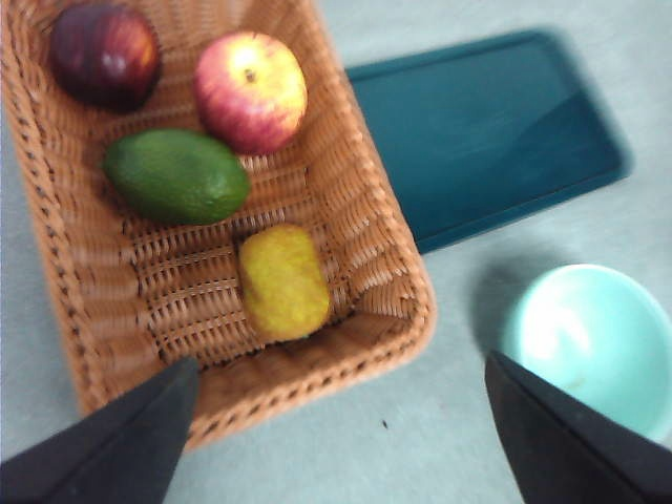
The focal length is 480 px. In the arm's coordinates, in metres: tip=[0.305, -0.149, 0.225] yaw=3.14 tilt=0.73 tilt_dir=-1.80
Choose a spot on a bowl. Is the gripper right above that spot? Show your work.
Bowl: pixel (586, 328)
Going straight down, the gripper lands at: (294, 398)
Offset right in the picture ~ 0.232 m
Offset up in the picture ~ 0.057 m
Picture right, in the arm's axes = (cos(yaw), sin(yaw)) = (cos(3.14), sin(3.14)) = (-1.000, 0.002)
Picture up, in the arm's axes = (-sin(yaw), cos(yaw)) = (-0.002, -1.000)
Move = offset right * picture right + offset up * picture up = 0.232 * (-1.000, 0.002) + 0.057 * (-0.002, -1.000) = (-0.232, -0.057) m
New position = tip + move = (0.305, -0.149) + (-0.232, -0.057) = (0.073, -0.206) m
Distance to move = sqrt((-0.232)**2 + (-0.057)**2) = 0.239 m
Lined up (within 0.02 m)? 0.239 >= 0.02, so no
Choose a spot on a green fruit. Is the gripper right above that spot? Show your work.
Green fruit: pixel (179, 175)
Going straight down, the gripper lands at: (294, 398)
Offset right in the picture ~ -0.069 m
Offset up in the picture ~ 0.121 m
Picture right, in the arm's axes = (cos(yaw), sin(yaw)) = (cos(3.14), sin(3.14)) = (-1.000, 0.002)
Picture up, in the arm's axes = (-sin(yaw), cos(yaw)) = (-0.002, -1.000)
Move = offset right * picture right + offset up * picture up = -0.069 * (-1.000, 0.002) + 0.121 * (-0.002, -1.000) = (0.069, -0.121) m
New position = tip + move = (0.305, -0.149) + (0.069, -0.121) = (0.374, -0.270) m
Distance to move = sqrt(0.069**2 + (-0.121)**2) = 0.139 m
Lined up (within 0.02 m)? 0.139 >= 0.02, so no
